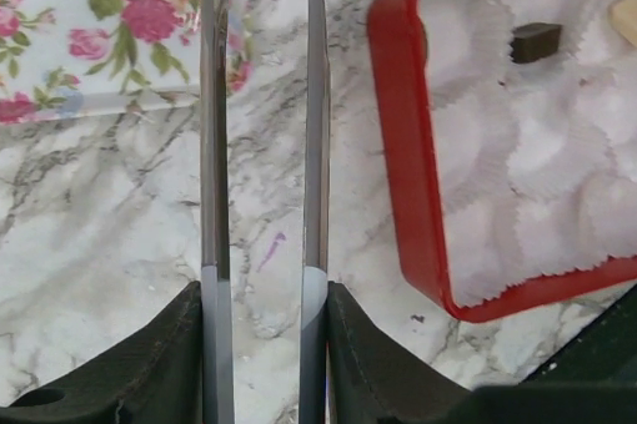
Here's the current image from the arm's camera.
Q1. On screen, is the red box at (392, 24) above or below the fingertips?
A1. The red box at (392, 24) appears above the fingertips in the photo.

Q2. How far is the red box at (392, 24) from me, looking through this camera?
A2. 26.4cm or so.

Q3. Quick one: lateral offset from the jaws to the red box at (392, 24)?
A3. 5.7cm right or so.

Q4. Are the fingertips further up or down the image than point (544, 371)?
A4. The fingertips are further up in the image.

